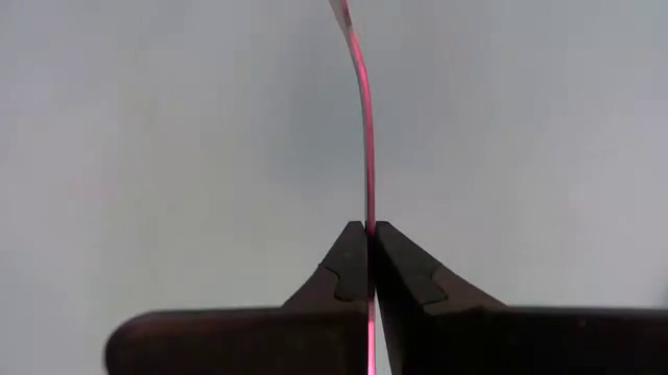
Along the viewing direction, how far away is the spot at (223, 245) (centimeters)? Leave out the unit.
15.6
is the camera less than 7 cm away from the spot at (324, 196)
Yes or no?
no
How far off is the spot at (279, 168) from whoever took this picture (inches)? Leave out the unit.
5.7
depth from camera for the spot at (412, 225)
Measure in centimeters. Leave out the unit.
15.5
